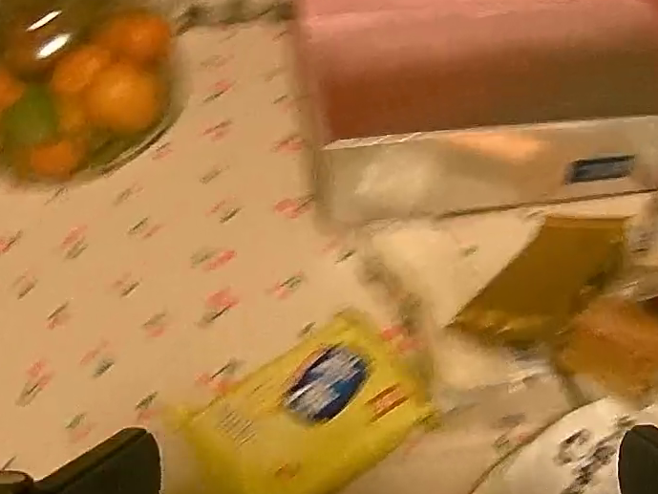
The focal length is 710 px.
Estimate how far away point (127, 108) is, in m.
0.35
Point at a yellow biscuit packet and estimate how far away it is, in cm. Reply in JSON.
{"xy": [307, 422], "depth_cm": 23.6}
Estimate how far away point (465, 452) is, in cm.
25.1
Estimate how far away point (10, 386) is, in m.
0.27
